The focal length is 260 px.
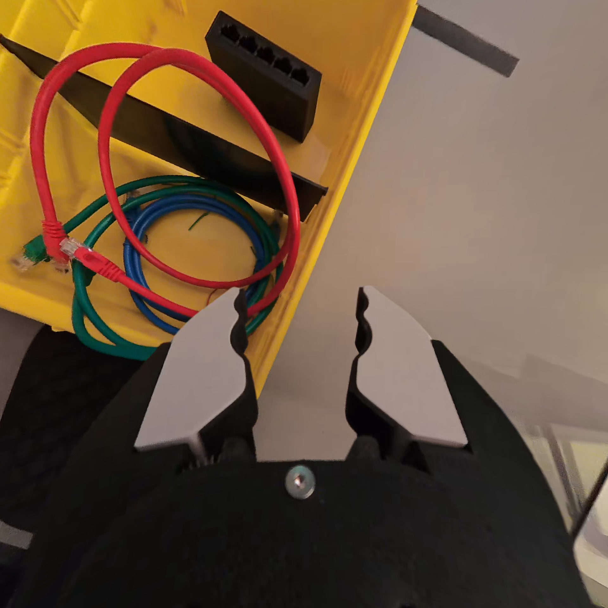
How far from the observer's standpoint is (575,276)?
0.274m

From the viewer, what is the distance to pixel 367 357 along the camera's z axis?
84 millimetres

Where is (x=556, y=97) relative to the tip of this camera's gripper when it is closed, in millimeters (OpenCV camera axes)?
(268, -211, 124)

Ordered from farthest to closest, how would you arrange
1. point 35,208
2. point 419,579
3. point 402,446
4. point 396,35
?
point 35,208 > point 396,35 > point 402,446 > point 419,579

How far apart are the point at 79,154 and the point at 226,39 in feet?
0.466

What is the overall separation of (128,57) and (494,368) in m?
0.370

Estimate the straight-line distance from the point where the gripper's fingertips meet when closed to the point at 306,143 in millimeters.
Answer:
174

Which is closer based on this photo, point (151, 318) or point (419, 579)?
point (419, 579)

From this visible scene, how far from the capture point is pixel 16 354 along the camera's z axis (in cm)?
21.6

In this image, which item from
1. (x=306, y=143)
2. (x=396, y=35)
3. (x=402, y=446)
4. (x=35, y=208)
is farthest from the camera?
(x=306, y=143)

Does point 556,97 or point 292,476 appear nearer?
point 292,476

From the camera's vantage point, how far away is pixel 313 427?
0.241 m

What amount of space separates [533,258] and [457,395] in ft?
0.939

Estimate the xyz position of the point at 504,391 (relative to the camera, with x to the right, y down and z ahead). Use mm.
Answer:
(206, 90, 262)

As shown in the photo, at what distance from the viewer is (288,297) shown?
0.501 ft

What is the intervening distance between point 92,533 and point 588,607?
83mm

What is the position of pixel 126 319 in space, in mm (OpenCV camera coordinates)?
(-134, 12, 193)

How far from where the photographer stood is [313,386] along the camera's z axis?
0.792 ft

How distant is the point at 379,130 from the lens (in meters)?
0.250

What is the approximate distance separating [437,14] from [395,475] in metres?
0.403

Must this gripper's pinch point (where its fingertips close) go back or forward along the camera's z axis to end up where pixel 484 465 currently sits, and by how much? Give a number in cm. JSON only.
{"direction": "back", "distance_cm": 8.9}

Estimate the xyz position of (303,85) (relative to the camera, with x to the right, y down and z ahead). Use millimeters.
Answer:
(0, -159, 185)

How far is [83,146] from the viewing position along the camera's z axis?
202 millimetres

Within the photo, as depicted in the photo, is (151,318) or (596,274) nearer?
(151,318)

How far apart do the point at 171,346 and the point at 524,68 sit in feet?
1.372

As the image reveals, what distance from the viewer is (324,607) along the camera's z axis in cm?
3.7

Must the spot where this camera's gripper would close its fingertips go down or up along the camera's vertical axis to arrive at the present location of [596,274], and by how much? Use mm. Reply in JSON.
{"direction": "up", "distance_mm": 25}
